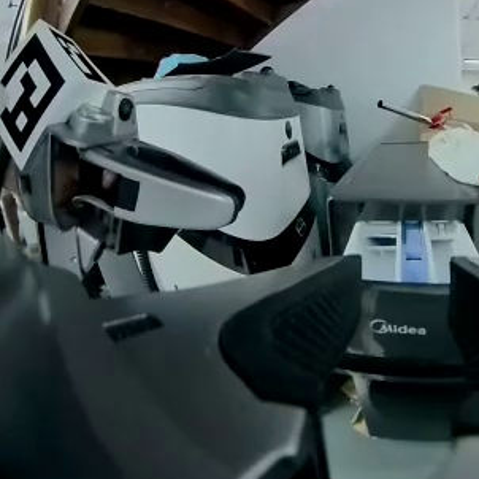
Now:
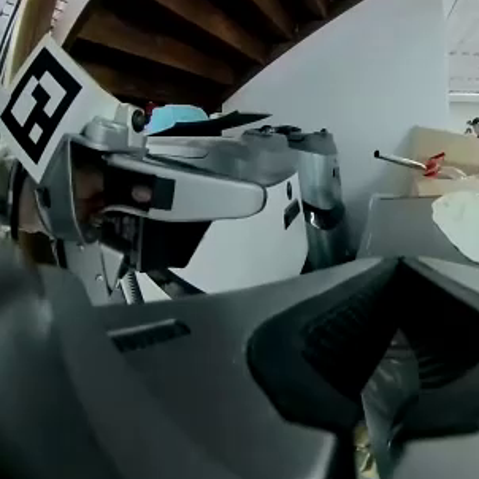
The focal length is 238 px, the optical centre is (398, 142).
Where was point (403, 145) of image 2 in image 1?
[411, 103]
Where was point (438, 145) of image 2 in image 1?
[445, 101]
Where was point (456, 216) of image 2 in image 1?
[451, 150]
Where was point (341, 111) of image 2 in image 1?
[350, 70]
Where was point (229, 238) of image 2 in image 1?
[224, 165]
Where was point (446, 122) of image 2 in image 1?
[457, 86]
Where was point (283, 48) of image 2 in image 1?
[290, 9]
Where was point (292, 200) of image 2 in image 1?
[292, 140]
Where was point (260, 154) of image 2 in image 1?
[261, 90]
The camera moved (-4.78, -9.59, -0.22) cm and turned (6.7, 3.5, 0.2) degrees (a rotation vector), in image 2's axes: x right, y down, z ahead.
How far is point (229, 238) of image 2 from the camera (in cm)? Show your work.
Match in image 1: (224, 165)
Lens distortion: too large to triangulate
Estimated depth ≈ 40.7 cm
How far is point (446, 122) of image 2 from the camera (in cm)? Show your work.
Match in image 1: (457, 86)
Lens distortion: small
Without the rotation = (457, 86) rotated by (-6.7, -3.5, -0.2) degrees = (441, 115)
Shift in y = 115 - 122 = -7 px, too small to triangulate
Estimated depth ≈ 186.1 cm
